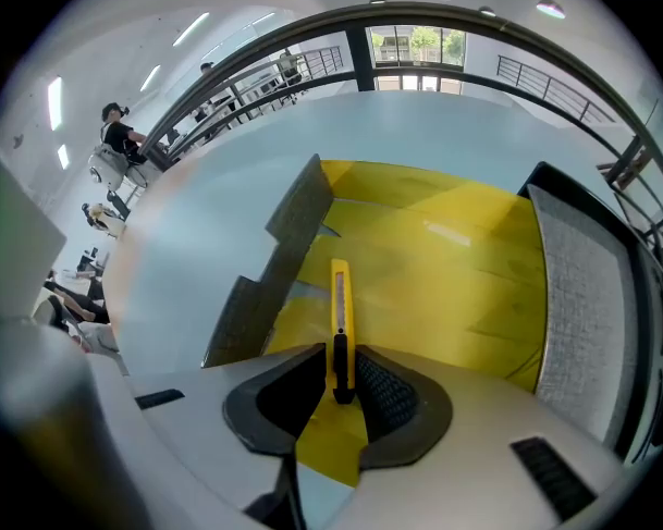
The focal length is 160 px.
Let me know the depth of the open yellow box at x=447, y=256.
4.5 inches

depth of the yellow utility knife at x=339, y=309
4.8 inches

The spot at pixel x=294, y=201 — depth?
4.8 inches

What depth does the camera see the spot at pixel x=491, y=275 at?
3.8 inches

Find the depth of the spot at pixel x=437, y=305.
4.1 inches

